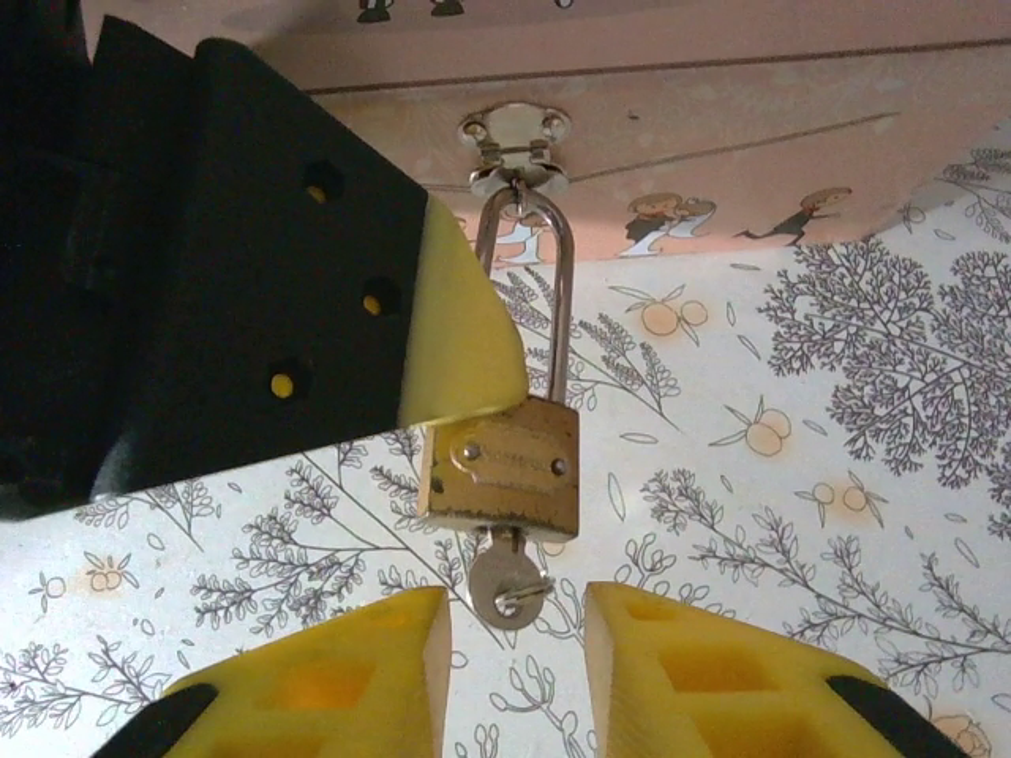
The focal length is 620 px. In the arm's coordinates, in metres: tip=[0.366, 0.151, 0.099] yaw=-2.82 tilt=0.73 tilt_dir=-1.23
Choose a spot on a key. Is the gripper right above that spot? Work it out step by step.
Key: pixel (509, 583)
Spot straight below the gripper: (518, 607)
Offset right in the picture ≈ -0.001 m
Offset up in the picture ≈ 0.004 m
Picture right, in the arm's axes = (cos(yaw), sin(yaw)) = (cos(-2.82), sin(-2.82)) = (-0.949, -0.316)
Picture up, in the arm's axes = (-sin(yaw), cos(yaw)) = (0.316, -0.949)
Move = offset right × picture right + offset up × picture up = -0.001 × (-0.949, -0.316) + 0.004 × (0.316, -0.949) = (0.002, -0.003) m
Target = tip + move = (0.366, 0.151) + (0.002, -0.003) = (0.368, 0.148) m
Distance to move = √(0.002² + (-0.003)²) = 0.004 m
Lined up (within 0.02 m)? 0.004 < 0.02, so yes
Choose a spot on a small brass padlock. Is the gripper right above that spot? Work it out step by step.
Small brass padlock: pixel (503, 471)
Spot straight below the gripper: (518, 607)
Offset right in the picture ≈ -0.002 m
Offset up in the picture ≈ 0.024 m
Picture right, in the arm's axes = (cos(yaw), sin(yaw)) = (cos(-2.82), sin(-2.82)) = (-0.949, -0.316)
Picture up, in the arm's axes = (-sin(yaw), cos(yaw)) = (0.316, -0.949)
Move = offset right × picture right + offset up × picture up = -0.002 × (-0.949, -0.316) + 0.024 × (0.316, -0.949) = (0.009, -0.022) m
Target = tip + move = (0.366, 0.151) + (0.009, -0.022) = (0.375, 0.129) m
Distance to move = √(0.009² + (-0.022)²) = 0.024 m
Lined up (within 0.02 m)? 0.024 ≥ 0.02, so no
